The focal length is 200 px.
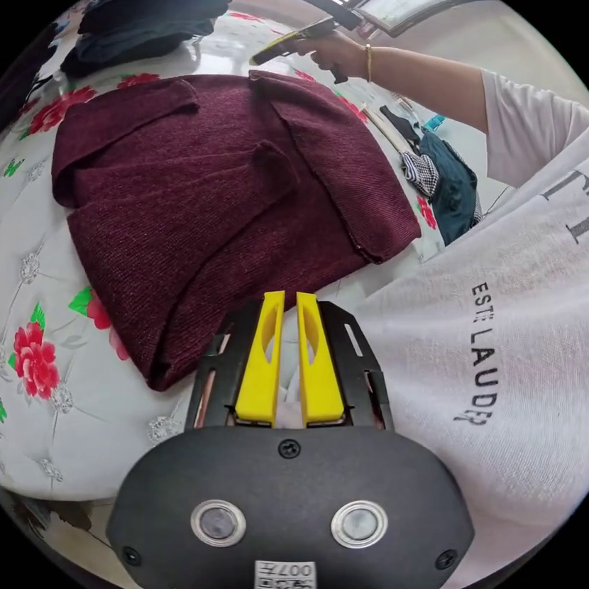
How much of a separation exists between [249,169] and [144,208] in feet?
0.394

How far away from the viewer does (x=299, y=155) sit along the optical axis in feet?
0.810

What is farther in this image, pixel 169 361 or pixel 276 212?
pixel 276 212

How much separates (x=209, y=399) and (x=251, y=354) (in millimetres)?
25

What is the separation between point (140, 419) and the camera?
121 millimetres

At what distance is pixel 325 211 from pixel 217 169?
0.473 feet

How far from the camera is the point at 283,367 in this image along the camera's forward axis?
19.9 centimetres

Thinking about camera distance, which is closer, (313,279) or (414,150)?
(313,279)

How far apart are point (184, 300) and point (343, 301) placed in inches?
7.22

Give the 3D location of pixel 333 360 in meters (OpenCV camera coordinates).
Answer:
(0.016, 0.028, 0.081)

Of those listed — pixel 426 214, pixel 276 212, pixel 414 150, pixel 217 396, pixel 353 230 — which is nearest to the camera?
pixel 217 396

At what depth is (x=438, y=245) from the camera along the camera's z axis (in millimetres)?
504

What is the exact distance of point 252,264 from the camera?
0.626 ft

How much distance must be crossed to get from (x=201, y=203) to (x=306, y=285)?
0.449ft

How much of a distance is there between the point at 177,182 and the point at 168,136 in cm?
8.1

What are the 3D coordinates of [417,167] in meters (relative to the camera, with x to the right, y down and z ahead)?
(0.421, -0.433, 0.522)

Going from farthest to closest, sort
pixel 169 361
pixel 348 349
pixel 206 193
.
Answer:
pixel 206 193 > pixel 169 361 > pixel 348 349

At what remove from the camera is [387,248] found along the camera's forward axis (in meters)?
0.295

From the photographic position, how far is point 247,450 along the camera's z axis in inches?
1.76

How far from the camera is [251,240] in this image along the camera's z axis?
19.9cm

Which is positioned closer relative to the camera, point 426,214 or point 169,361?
point 169,361

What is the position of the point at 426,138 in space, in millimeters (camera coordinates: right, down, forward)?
(571, -667, 584)

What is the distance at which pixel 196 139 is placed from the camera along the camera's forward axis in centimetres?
17.6
